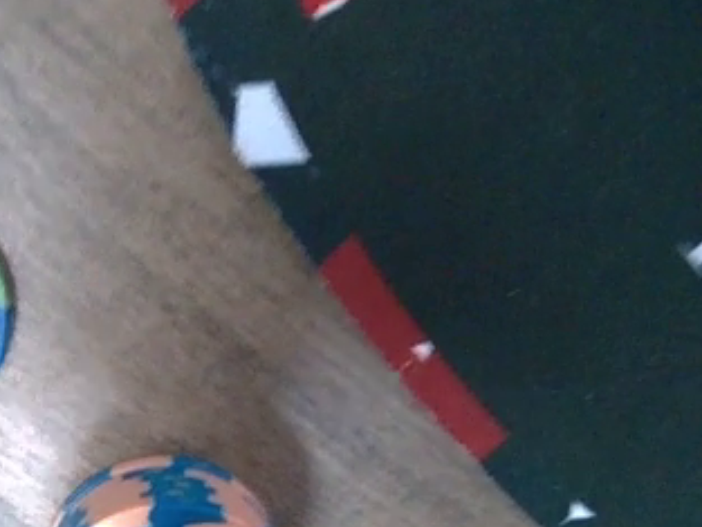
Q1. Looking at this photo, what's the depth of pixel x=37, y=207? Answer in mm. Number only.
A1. 129

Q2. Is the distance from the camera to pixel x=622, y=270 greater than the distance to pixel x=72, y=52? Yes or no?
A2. Yes

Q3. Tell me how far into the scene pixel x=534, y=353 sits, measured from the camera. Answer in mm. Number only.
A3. 149

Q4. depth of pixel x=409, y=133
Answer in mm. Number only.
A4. 137

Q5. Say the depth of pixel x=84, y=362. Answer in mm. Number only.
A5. 135

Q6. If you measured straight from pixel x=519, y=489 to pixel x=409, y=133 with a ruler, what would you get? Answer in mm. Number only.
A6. 64

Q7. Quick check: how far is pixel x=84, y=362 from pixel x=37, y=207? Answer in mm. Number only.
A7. 26

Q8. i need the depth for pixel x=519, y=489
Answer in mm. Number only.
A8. 154

